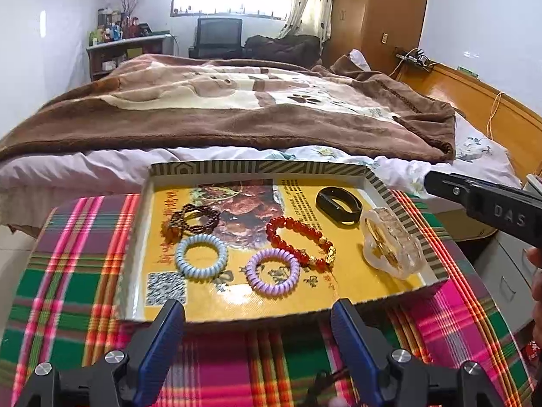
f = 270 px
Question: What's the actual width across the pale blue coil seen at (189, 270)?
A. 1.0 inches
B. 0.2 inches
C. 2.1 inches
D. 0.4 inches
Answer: C

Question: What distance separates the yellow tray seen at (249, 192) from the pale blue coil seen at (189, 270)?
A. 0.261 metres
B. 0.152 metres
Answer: B

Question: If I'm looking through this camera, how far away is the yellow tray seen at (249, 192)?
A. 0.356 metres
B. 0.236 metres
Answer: A

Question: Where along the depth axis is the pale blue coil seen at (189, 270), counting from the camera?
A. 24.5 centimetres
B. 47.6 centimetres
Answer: A

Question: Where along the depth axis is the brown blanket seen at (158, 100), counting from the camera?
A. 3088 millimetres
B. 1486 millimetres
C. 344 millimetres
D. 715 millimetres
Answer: D

